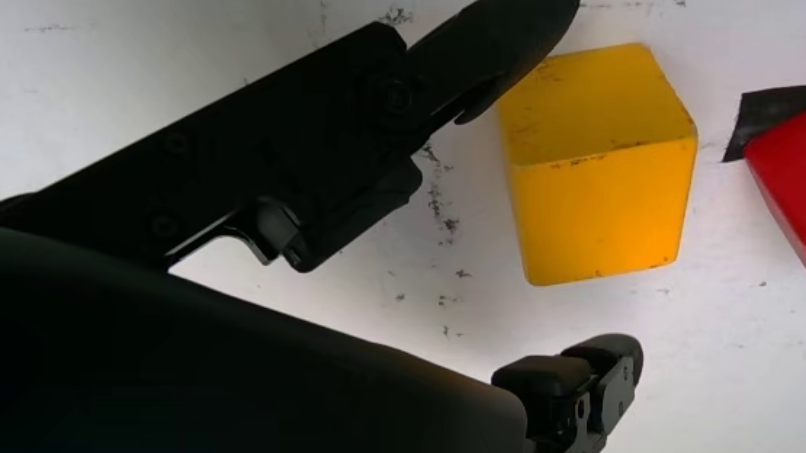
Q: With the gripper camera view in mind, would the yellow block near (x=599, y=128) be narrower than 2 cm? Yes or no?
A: No
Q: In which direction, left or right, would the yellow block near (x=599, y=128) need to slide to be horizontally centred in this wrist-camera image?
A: Left
